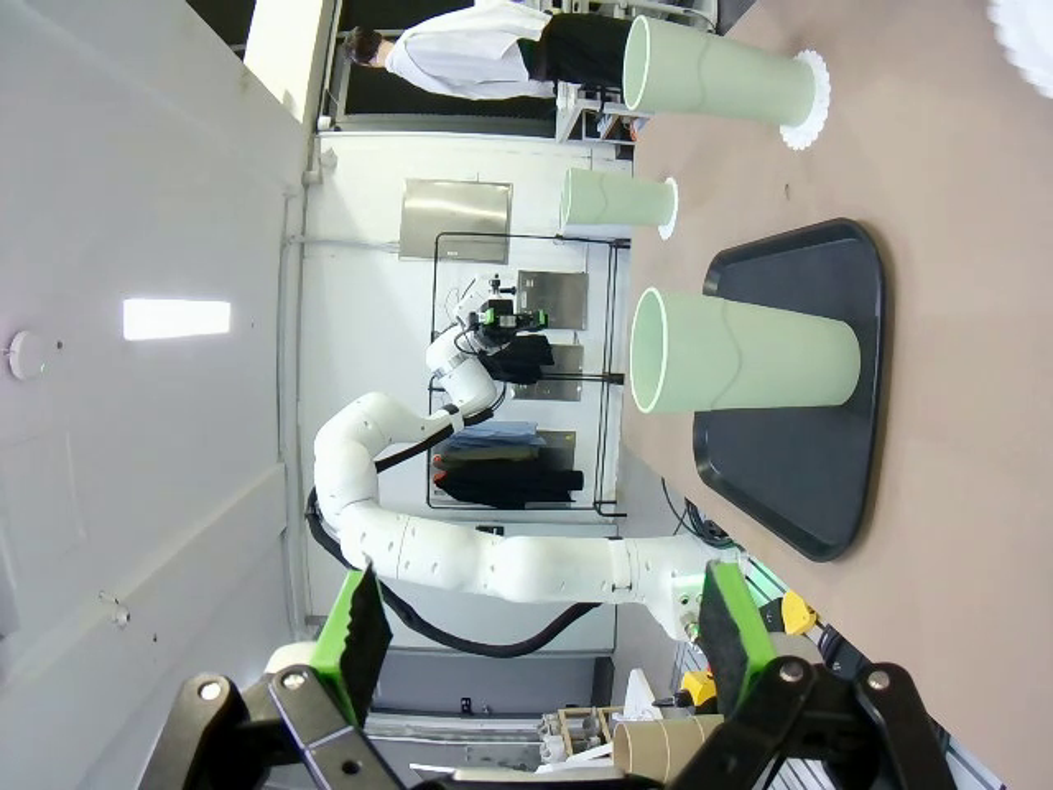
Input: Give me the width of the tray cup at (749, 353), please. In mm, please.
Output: 73 millimeters
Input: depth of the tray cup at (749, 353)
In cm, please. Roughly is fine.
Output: 38 centimeters
